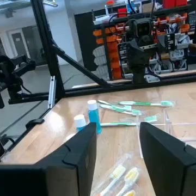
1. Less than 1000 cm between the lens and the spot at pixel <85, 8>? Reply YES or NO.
YES
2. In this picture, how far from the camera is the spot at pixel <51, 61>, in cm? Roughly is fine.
About 75 cm
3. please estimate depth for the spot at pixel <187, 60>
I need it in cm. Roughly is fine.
About 225 cm
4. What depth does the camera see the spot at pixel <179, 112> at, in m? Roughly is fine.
About 0.48 m
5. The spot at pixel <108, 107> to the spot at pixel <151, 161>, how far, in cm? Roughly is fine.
About 52 cm
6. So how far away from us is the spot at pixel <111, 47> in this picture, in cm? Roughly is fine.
About 277 cm
